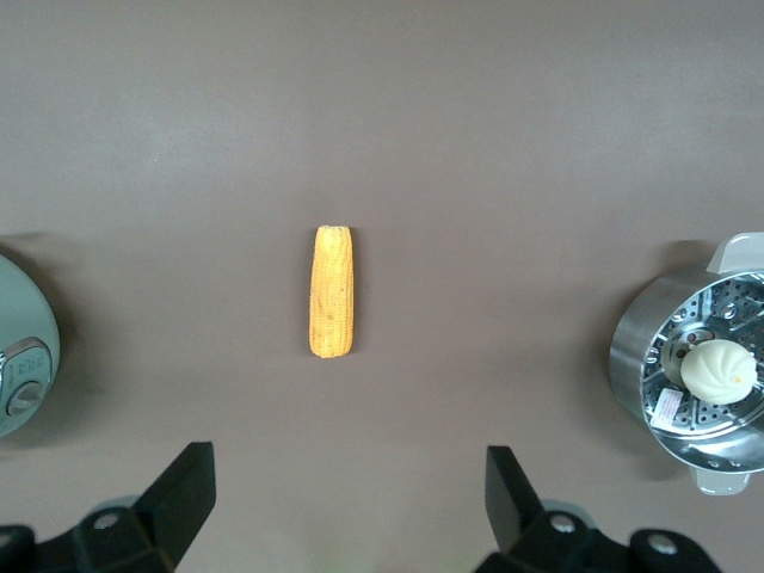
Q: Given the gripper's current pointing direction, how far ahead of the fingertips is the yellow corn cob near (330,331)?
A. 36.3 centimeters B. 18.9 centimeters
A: A
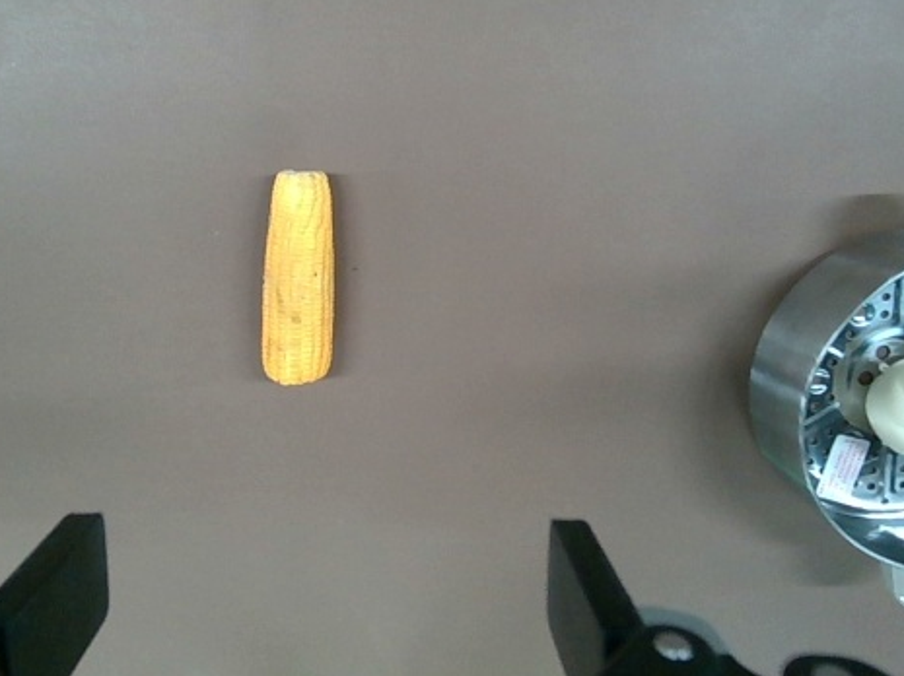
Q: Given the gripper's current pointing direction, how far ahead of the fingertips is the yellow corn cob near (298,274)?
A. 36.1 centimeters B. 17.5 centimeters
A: A
